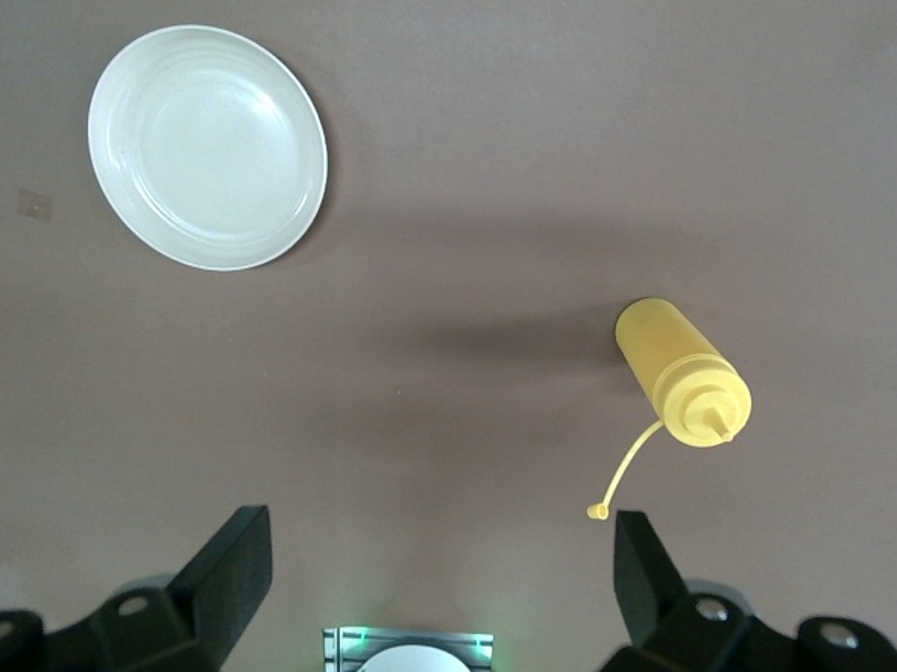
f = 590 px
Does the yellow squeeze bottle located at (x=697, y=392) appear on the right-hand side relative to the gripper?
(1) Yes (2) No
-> (1)
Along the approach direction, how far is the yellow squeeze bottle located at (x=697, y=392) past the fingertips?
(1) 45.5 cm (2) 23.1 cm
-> (2)
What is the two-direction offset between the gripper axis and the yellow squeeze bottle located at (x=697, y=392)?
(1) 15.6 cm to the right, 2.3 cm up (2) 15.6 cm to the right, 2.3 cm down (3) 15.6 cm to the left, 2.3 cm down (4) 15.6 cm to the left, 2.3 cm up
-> (2)
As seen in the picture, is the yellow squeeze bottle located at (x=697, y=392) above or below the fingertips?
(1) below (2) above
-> (2)
